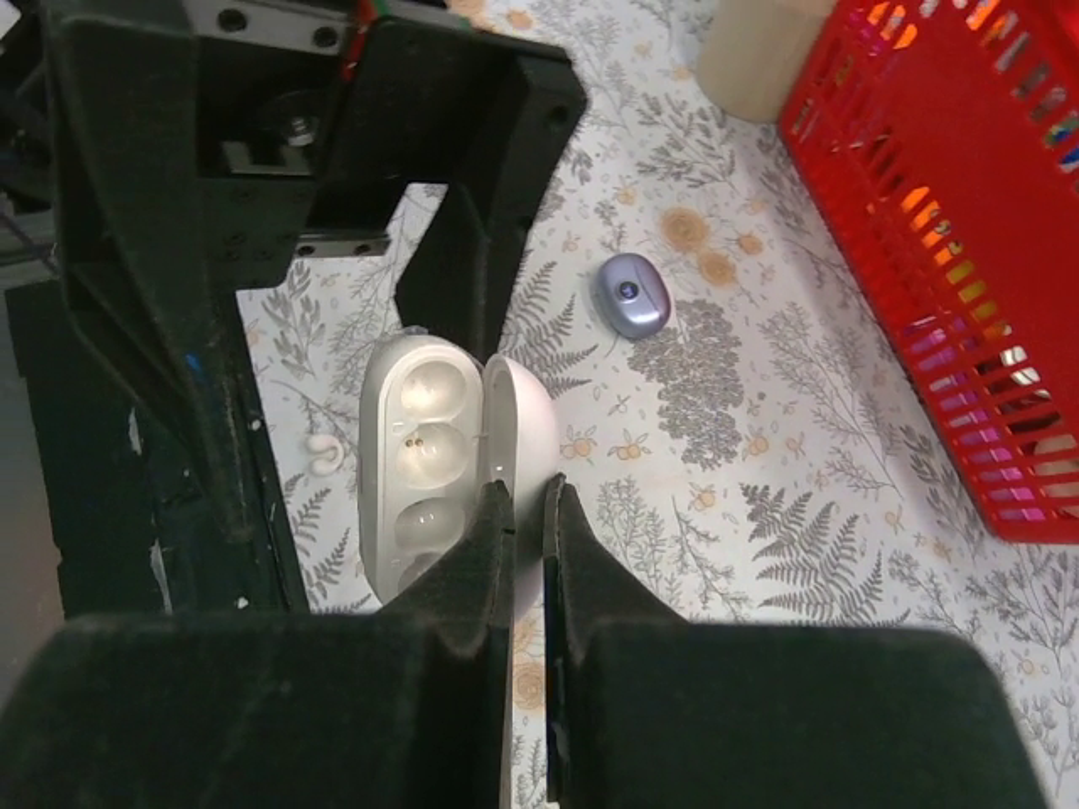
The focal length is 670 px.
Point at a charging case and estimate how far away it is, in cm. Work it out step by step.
Pixel: (447, 428)
Edge pixels: (360, 465), (548, 480)
Span in pixels = √((548 - 360)² + (480 - 465)²) = 189 px
Physical span ≈ 4.3 cm
Distance = focal length × physical span / span in pixels = 670 × 4.3 / 189 = 15.2 cm
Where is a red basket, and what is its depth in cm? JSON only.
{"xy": [931, 118], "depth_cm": 40.8}
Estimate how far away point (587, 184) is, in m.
0.522
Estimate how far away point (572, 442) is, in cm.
45.8
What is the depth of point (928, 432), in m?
0.502
